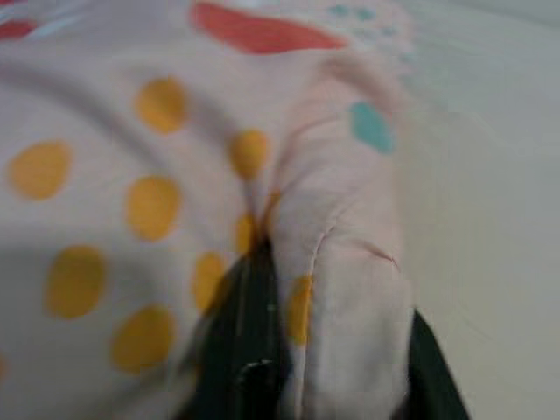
In camera coordinates, point (162, 87) has a depth of 3.4 in.
The photo places the pillow at (341, 262) at a depth of 2.9 in.
As far as I can tell, point (381, 140) is 4.7 in from the camera.
In camera coordinates, point (251, 197) has a depth of 3.8 in.
The offset in depth of point (379, 71) relative to point (136, 192) is 2.3 in.
From where the picture was taken, point (127, 190) is about 3.0 in away.
The z-distance from the camera to point (339, 196) is 3.6 in.
